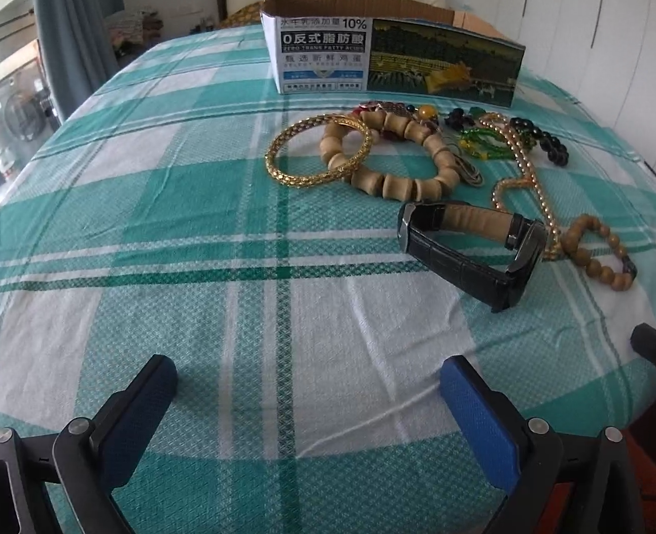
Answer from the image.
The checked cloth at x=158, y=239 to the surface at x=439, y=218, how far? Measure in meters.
That's roughly 0.145m.
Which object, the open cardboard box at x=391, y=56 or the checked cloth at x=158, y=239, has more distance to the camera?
It would be the open cardboard box.
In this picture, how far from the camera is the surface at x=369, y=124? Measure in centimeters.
About 20.4cm from the camera.
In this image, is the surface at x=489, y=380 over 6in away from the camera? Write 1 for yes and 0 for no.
0
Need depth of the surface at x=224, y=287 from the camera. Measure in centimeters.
Depth: 13.3cm.
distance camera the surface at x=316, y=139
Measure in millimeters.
213mm.
